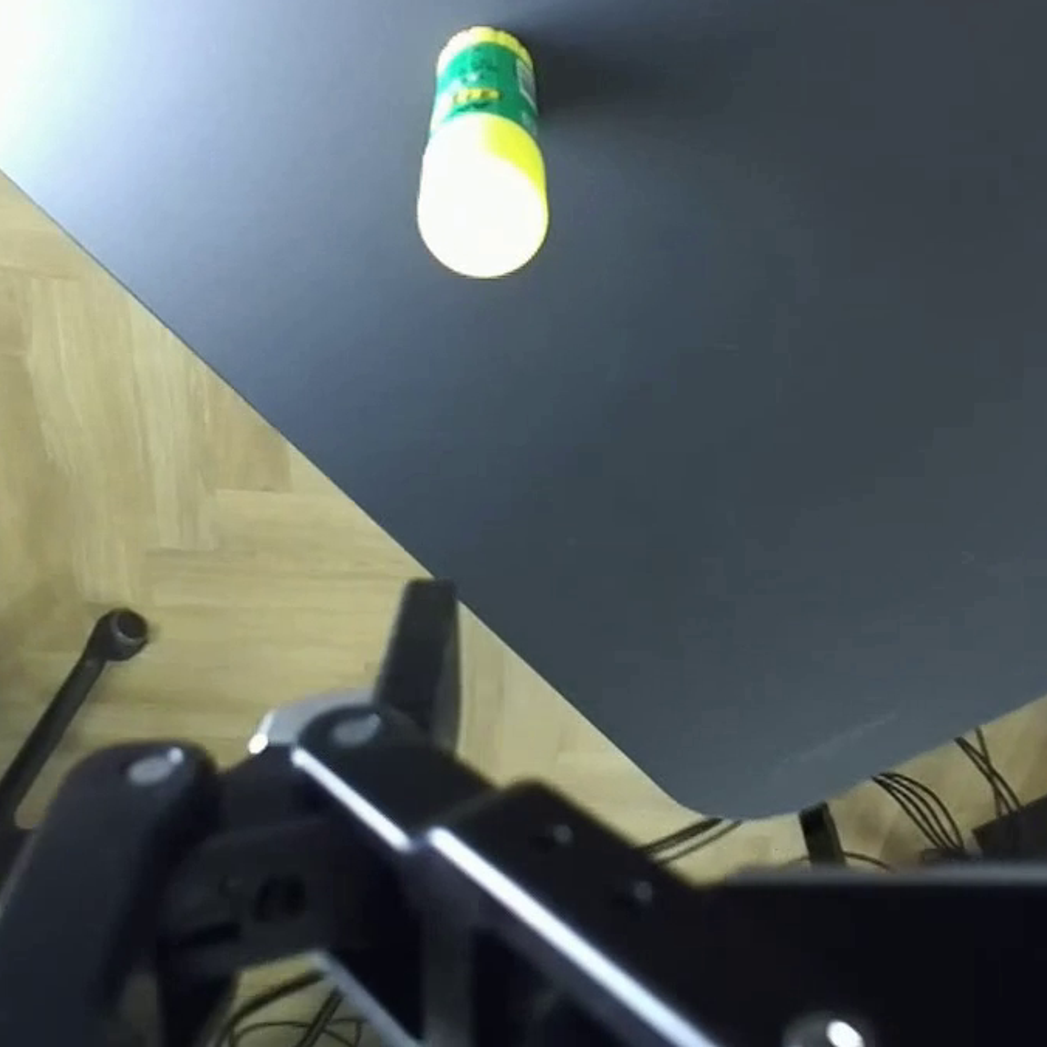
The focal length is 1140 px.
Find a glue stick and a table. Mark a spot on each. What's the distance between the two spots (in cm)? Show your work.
Glue stick: pixel (482, 158), depth ≈ 26.3 cm
Table: pixel (878, 443), depth ≈ 45.3 cm
Difference across the image ≈ 15.6 cm
Depth difference = 45.3 - 26.3 = 19.0 cm
Total distance = sqrt(difference across the image^2 + depth difference^2) = sqrt(15.6^2 + 19.0^2) = 24.6 cm
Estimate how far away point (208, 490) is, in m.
1.356
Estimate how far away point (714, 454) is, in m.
0.452
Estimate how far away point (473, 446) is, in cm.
44.4
